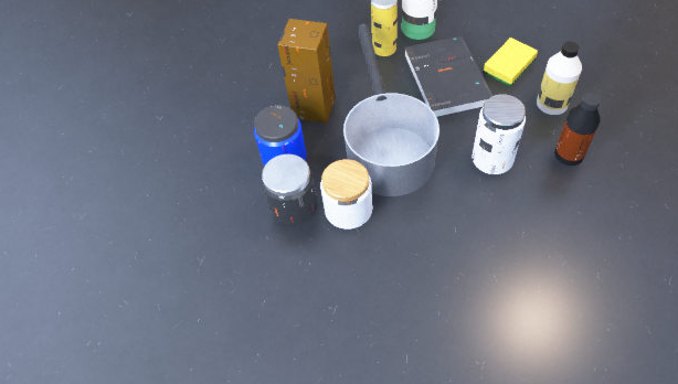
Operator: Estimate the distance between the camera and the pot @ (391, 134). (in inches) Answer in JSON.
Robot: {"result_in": 45.2}
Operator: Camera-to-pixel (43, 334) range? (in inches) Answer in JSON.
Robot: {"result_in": 38.2}
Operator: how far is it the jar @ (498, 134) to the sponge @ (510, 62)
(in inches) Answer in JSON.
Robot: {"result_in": 11.7}
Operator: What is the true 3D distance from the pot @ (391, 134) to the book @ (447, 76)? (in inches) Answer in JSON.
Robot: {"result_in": 7.1}
